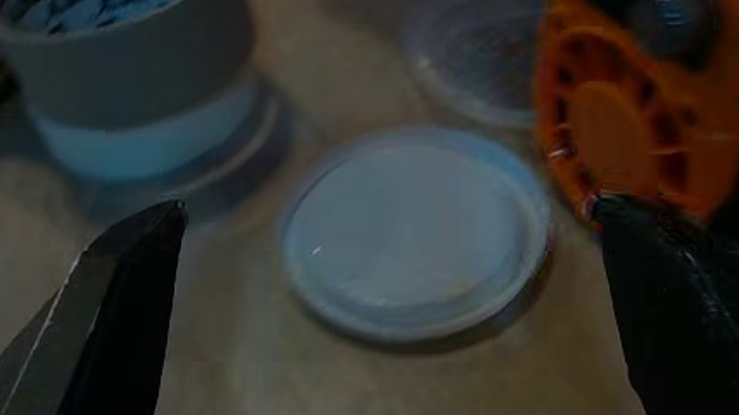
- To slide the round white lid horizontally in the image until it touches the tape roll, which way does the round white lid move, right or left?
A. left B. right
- A. left
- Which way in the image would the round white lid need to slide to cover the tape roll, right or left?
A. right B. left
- B. left
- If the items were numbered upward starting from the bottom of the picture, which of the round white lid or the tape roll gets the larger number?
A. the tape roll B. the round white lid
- A. the tape roll
